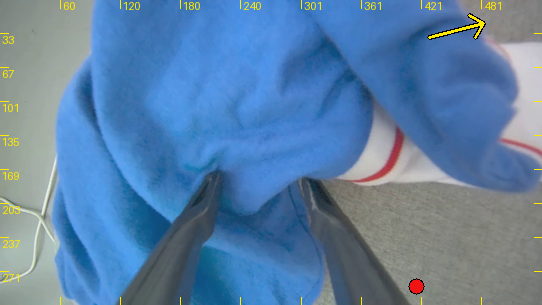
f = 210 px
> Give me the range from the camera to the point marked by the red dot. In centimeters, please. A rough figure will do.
The picture puts the point marked by the red dot at a depth of 11 centimeters.
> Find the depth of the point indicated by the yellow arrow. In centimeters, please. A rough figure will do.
The distance between the camera and the point indicated by the yellow arrow comes out to 11 centimeters.
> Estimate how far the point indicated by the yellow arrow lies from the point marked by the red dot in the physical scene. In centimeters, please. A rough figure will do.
In the real scene, the point marked by the red dot and the point indicated by the yellow arrow are separated by 16 centimeters, point to point.
